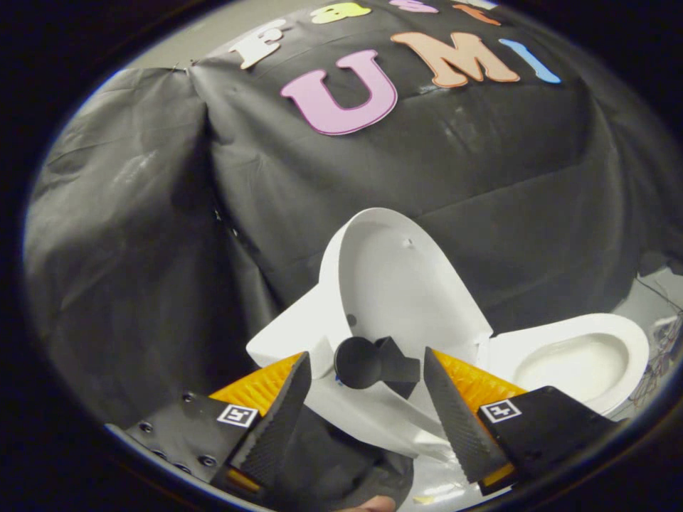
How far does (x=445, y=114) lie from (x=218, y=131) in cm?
70.8

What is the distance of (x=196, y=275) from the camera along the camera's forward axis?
449mm

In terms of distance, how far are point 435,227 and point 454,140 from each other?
0.279 meters

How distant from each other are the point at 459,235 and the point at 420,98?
44.8cm

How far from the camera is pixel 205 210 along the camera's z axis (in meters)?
0.560

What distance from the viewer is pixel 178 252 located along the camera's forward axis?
422 millimetres

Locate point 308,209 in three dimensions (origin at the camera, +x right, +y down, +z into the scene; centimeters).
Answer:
(-9.2, -14.6, 62.4)

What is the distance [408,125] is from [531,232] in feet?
1.590

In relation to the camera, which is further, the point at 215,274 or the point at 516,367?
the point at 215,274

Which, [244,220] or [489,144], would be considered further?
[244,220]

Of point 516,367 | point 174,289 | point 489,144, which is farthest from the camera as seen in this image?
point 489,144

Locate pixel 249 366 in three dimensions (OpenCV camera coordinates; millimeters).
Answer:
(-217, 280, 443)

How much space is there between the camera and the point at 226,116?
581 millimetres

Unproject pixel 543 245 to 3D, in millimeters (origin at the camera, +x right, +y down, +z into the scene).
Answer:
(591, -44, 497)

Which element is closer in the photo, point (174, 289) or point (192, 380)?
point (192, 380)

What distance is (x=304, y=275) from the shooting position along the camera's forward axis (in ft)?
2.239

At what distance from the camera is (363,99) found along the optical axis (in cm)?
48.5

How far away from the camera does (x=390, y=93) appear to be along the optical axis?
0.458m

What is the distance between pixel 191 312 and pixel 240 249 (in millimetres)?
288

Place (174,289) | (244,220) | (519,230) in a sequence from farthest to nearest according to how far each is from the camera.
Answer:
1. (244,220)
2. (519,230)
3. (174,289)

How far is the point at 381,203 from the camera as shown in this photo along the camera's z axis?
1.909ft

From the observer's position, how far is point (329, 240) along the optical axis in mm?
637

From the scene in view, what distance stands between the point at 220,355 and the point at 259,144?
0.649 m
